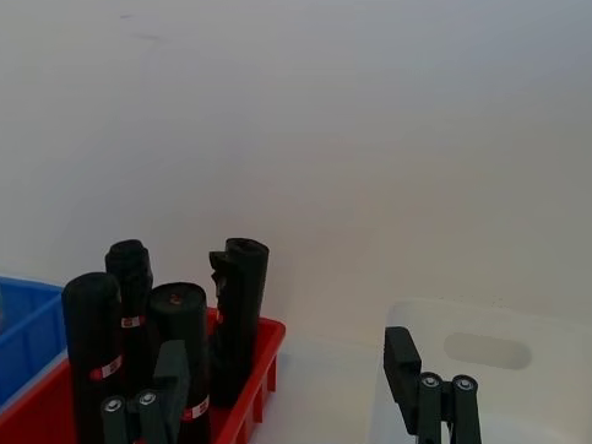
Prompt: From this vantage point, how far off is point (504, 199) in cm?
Response: 49.6 cm

Prompt: Work out how far point (348, 286) is from the camera's viewpoint. Answer in cm.
Response: 57.9 cm

Prompt: Is there a white box in this image?
Response: yes

